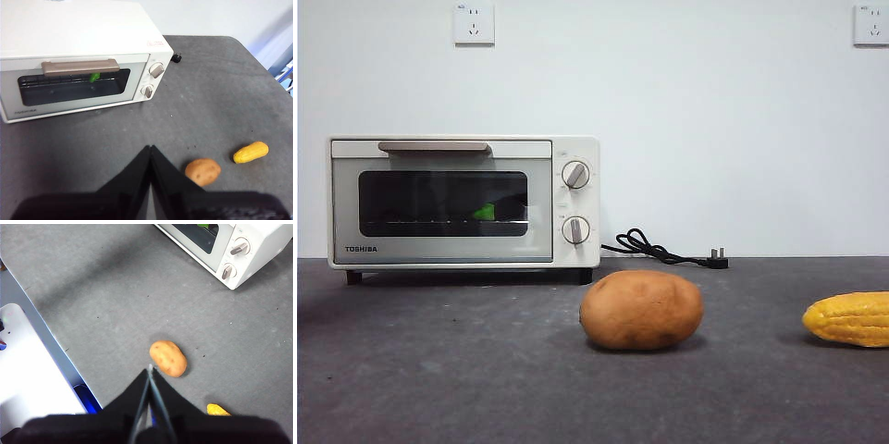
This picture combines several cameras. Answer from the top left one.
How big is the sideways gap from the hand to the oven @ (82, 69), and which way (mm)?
It comes to 120 mm to the left.
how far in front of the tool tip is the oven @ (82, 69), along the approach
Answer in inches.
It's 10.1 in.
